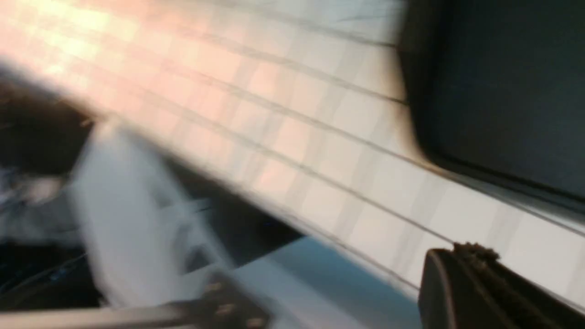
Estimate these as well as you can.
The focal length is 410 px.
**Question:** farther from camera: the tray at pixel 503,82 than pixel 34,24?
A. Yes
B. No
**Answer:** B.

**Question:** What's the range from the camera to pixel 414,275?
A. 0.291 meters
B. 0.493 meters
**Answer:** A.

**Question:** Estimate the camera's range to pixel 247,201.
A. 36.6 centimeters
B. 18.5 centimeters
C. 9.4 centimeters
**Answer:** A.

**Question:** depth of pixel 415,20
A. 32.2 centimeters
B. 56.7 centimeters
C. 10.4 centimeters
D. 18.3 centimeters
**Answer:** A.

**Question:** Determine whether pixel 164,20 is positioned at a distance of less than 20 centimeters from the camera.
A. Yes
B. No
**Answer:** B.

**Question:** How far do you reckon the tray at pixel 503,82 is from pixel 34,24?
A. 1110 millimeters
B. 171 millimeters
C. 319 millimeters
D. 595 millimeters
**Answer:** D.

